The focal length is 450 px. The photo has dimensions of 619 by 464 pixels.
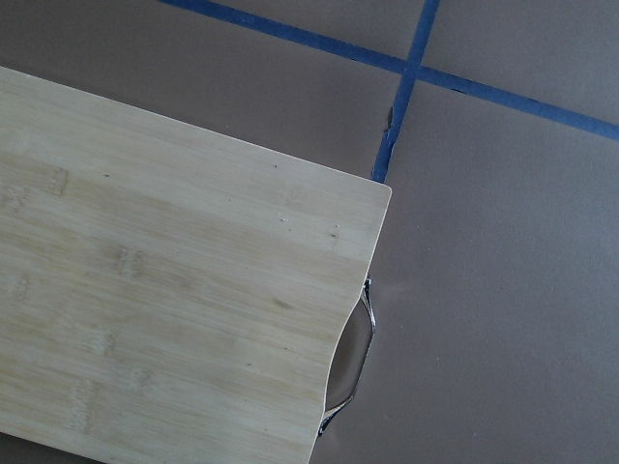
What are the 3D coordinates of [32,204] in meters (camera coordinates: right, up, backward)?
(-0.192, 0.018, -0.309)

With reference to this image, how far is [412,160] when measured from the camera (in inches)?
12.66

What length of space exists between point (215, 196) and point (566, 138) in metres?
0.26

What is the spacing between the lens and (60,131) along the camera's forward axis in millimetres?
308

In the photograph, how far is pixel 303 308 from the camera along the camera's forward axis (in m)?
0.31

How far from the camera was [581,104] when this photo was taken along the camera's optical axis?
1.059 feet

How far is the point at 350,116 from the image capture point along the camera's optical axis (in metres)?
0.32

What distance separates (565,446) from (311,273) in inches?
8.98

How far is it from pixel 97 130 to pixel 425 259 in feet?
0.81

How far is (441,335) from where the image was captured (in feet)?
1.07

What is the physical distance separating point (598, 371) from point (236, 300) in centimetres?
26.9

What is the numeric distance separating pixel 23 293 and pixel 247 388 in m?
0.17

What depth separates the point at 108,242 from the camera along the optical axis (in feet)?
1.01

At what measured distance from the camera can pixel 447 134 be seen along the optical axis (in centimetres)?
32.2

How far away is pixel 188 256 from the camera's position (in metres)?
0.31

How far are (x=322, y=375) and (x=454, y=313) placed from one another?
0.344 feet

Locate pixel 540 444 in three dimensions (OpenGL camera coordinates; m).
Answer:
(0.169, -0.157, -0.328)

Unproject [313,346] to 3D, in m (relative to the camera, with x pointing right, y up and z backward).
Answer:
(0.002, -0.081, -0.311)
